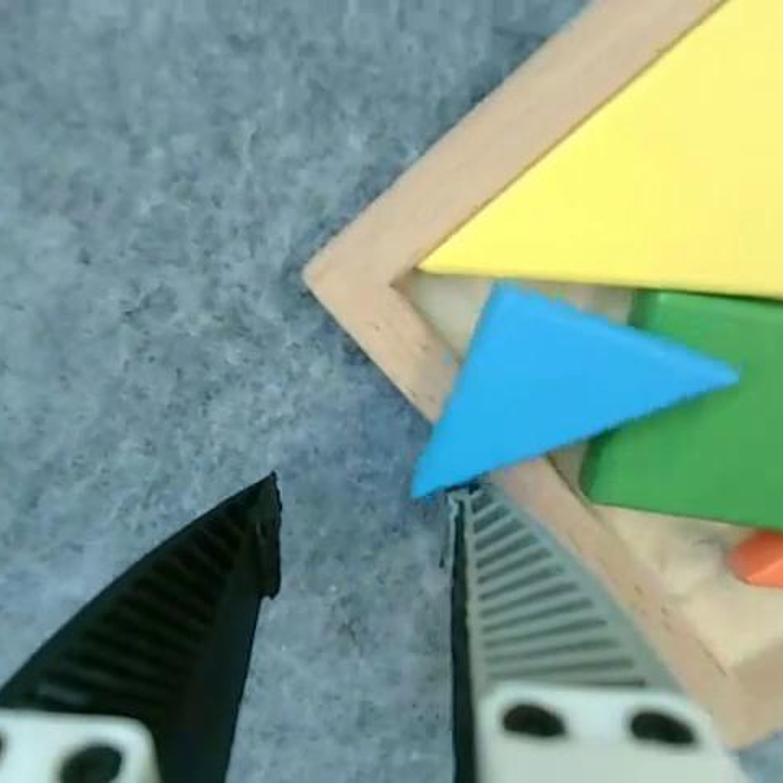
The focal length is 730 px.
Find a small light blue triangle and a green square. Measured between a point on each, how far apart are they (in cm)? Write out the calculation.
Small light blue triangle: pixel (547, 385), depth: about 10.2 cm
Green square: pixel (739, 442), depth: about 11.2 cm
Gap across the image: about 3.3 cm
Depth gap = 11.2 - 10.2 = 1.0 cm
Total distance = sqrt(gap across the image^2 + depth gap^2) = sqrt(3.3^2 + 1.0^2) = 3.4 cm
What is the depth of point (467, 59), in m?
0.103
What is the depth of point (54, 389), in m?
0.126
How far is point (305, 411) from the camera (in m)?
0.125
